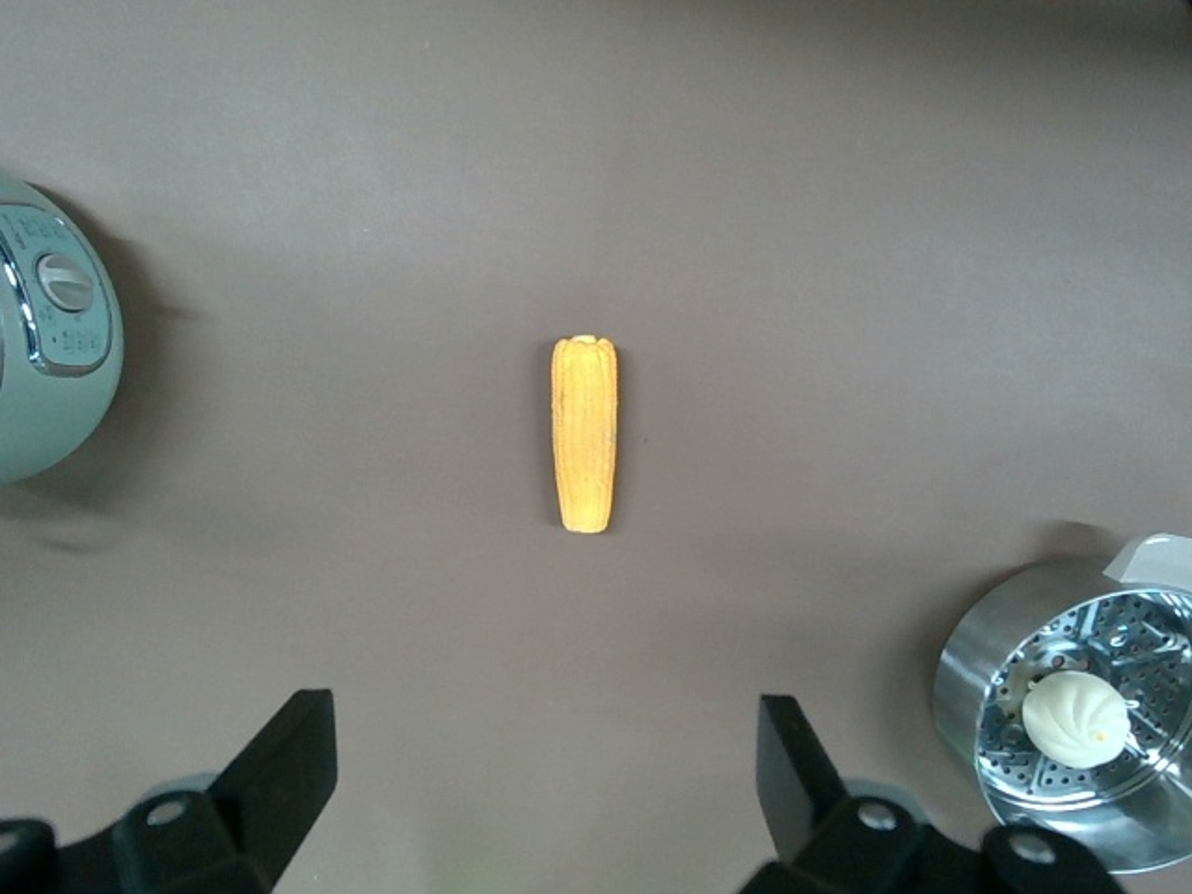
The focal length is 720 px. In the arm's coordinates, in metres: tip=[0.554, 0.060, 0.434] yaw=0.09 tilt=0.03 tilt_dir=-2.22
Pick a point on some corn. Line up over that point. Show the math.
Corn: at (585, 358)
Spot straight below the gripper: (592, 456)
Offset right in the image ≈ -0.004 m
Offset up in the image ≈ 0.075 m
Image right, in the arm's axes = (cos(yaw), sin(yaw)) = (cos(0.09), sin(0.09)) = (0.996, 0.090)
Image up, in the arm's axes = (-sin(yaw), cos(yaw)) = (-0.090, 0.996)
Move = offset right · image right + offset up · image up = -0.004 · (0.996, 0.090) + 0.075 · (-0.090, 0.996) = (-0.011, 0.074) m
New position = tip + move = (0.554, 0.060) + (-0.011, 0.074) = (0.543, 0.134) m
Distance to move = √((-0.011)² + 0.074²) = 0.075 m
Already lined up (within 0.02 m)? 0.075 ≥ 0.02, so no
